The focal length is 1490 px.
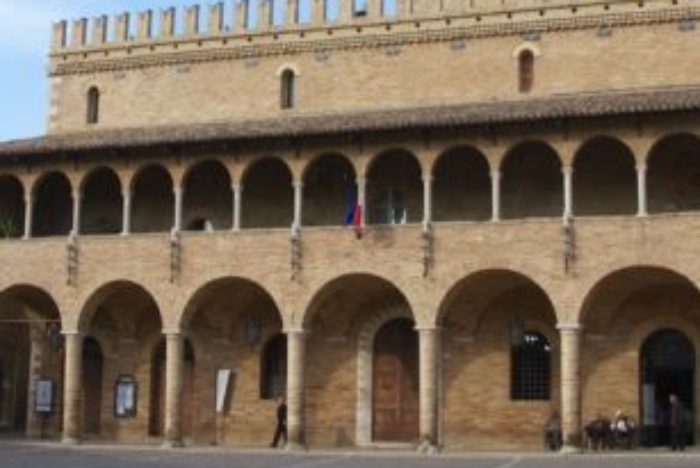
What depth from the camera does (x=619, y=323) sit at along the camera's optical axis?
33.0 metres

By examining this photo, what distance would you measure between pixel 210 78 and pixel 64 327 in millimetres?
7824

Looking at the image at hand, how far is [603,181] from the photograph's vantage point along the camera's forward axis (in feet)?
110

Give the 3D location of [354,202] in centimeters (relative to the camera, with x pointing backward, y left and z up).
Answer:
(-3434, -10, 74)

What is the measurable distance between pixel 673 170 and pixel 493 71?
18.1 feet

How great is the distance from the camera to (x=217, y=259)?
3473 cm

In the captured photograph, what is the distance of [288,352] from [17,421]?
12204 millimetres

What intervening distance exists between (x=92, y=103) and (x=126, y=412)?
8787 mm

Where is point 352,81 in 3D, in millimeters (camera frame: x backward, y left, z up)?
(-37724, -59, 3878)

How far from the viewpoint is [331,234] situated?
33.7m

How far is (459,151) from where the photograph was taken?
3463 centimetres

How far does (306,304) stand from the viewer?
33754 millimetres

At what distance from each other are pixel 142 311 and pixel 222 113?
558cm

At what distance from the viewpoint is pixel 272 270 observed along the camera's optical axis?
34.2 m

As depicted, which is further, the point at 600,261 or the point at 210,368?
the point at 210,368

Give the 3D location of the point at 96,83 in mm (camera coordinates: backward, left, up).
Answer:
(-41025, 7012, 4162)

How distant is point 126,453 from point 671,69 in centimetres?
1518

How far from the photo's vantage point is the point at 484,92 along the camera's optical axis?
120 feet

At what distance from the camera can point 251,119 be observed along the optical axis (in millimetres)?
37851
